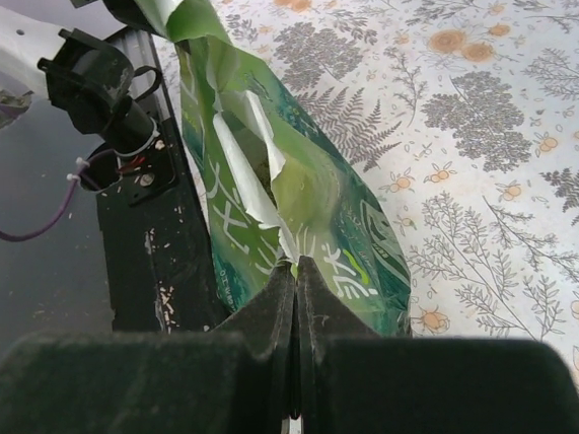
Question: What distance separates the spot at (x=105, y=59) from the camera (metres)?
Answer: 0.431 metres

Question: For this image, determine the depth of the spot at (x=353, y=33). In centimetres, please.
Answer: 51.2 centimetres

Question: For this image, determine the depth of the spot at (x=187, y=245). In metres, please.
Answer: 0.430 metres

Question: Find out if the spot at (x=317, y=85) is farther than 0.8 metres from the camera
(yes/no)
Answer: No

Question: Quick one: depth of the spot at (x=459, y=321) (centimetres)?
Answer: 29.8 centimetres

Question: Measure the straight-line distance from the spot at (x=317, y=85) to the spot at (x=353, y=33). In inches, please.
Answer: 3.8 inches

